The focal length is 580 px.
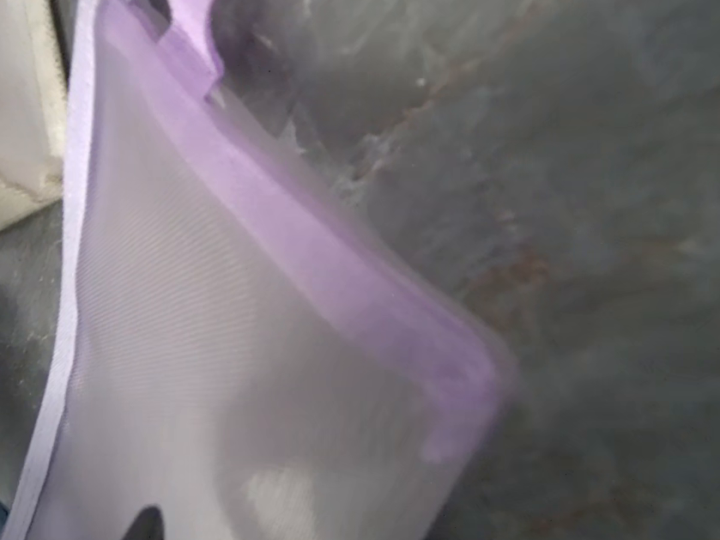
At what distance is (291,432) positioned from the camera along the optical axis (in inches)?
3.96

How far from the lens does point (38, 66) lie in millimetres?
145

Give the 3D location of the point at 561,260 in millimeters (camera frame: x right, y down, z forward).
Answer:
(24, -2, 76)

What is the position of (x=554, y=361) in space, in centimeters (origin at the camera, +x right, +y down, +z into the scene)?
(2.3, 1.0, 7.9)

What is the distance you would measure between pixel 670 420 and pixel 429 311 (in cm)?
2.9

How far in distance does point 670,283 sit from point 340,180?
0.046 m

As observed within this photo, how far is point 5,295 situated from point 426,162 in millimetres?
193

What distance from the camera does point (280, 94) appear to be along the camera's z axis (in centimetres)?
9.9

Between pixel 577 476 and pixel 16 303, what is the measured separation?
198mm

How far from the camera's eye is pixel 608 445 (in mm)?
77

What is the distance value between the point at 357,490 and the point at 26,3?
14.6cm

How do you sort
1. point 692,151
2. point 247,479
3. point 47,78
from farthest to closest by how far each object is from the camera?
point 47,78, point 247,479, point 692,151

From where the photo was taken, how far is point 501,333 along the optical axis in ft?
0.270

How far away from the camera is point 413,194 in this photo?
8.7 cm

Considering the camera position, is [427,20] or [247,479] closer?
[427,20]

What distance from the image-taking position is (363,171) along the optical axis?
0.091 meters

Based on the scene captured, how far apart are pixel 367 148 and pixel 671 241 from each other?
41mm

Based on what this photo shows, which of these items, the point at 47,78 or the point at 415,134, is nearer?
the point at 415,134

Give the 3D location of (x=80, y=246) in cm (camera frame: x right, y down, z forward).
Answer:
(-7.4, -0.6, 14.2)

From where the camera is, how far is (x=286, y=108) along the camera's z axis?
0.325 ft

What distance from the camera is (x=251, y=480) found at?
10.8 cm

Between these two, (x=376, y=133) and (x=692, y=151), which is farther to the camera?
(x=376, y=133)

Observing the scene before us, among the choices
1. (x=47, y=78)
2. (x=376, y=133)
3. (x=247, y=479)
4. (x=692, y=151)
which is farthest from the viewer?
(x=47, y=78)
